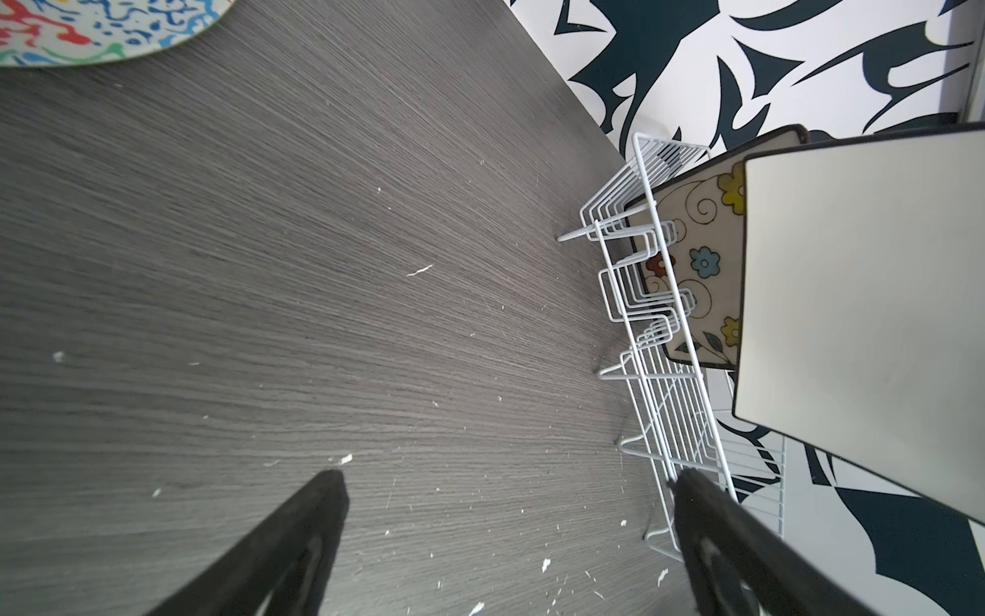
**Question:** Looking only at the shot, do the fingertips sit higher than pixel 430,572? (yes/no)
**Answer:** yes

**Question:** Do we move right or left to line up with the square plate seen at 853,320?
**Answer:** right

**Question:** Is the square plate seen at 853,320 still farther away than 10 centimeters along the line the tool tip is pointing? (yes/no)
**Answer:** yes

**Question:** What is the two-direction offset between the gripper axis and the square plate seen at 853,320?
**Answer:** right by 25.8 centimeters / down by 4.2 centimeters

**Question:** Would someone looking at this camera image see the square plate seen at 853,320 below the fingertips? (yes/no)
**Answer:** no

